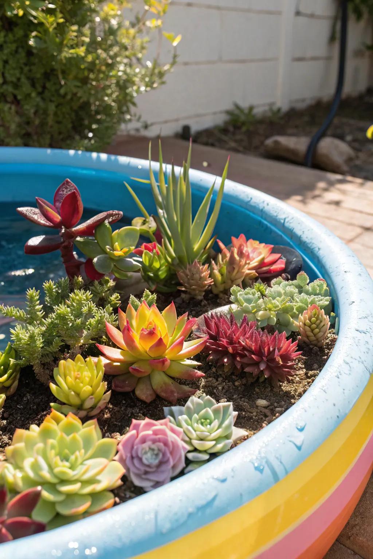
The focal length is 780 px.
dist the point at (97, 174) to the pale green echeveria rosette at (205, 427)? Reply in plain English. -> It comes to 0.77m.
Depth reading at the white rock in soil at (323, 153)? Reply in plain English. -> The white rock in soil at (323, 153) sits about 2.46m away.
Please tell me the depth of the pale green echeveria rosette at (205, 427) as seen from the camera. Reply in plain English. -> Depth: 0.88m.
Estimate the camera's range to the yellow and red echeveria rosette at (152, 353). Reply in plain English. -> Roughly 0.95m from the viewpoint.
